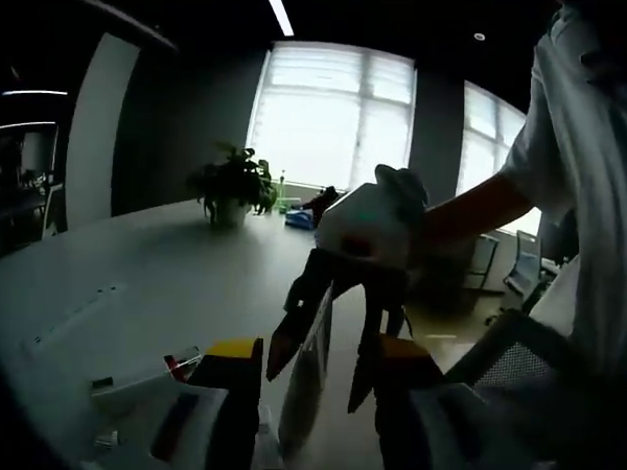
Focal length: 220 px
Prompt: In this photo, does the point at (309, 76) lie less than 1 m from the point the shot was taken from?
1) Yes
2) No
Response: 2) No

Prompt: Compute the depth of the point at (341, 174) in camera coordinates.
1) 3.81 m
2) 2.33 m
Response: 2) 2.33 m

Prompt: How far off is the point at (344, 94) from whoever took this picture?
1) 0.46 m
2) 0.99 m
3) 0.22 m
4) 2.11 m
Response: 4) 2.11 m

Prompt: Where along the depth axis is the point at (416, 95), counting from the camera?
1) 1.96 m
2) 1.03 m
3) 3.76 m
Response: 1) 1.96 m

